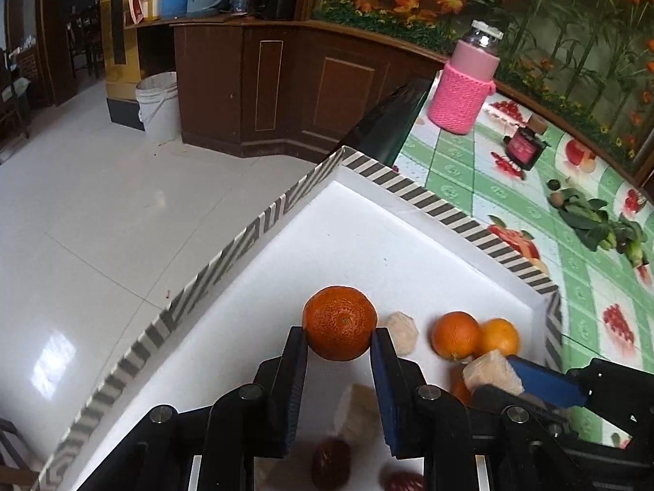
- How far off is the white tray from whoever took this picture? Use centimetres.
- Roughly 22 centimetres from the viewpoint.
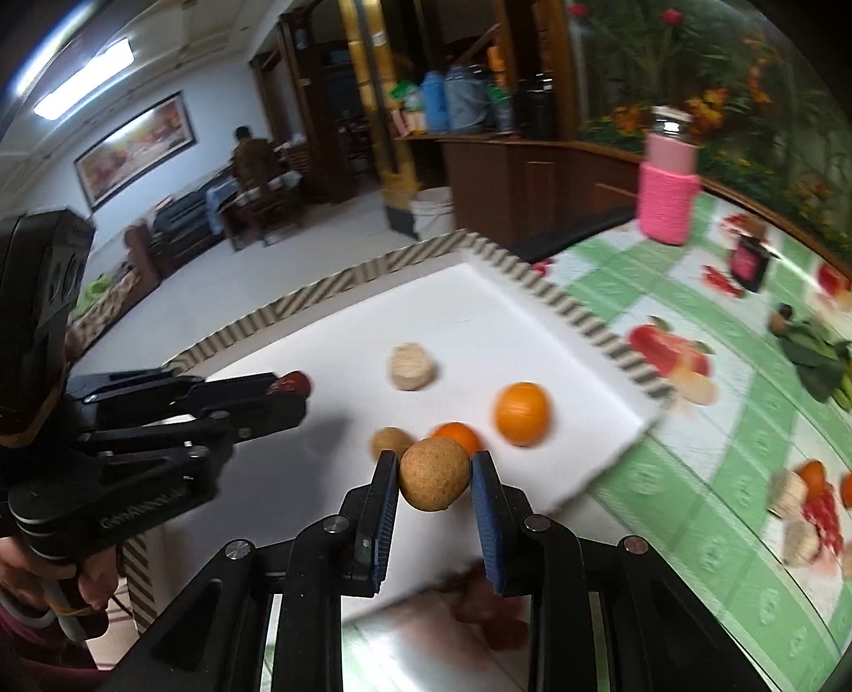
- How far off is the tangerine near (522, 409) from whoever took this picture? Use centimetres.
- Roughly 16 centimetres from the viewpoint.
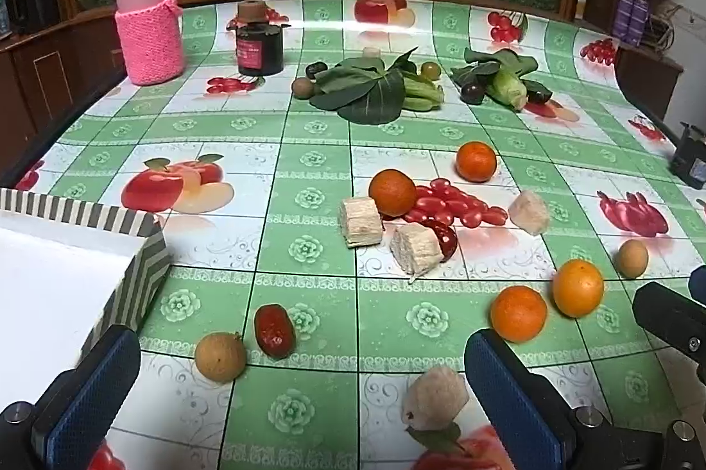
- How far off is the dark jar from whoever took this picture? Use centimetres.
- Roughly 42 centimetres from the viewpoint.
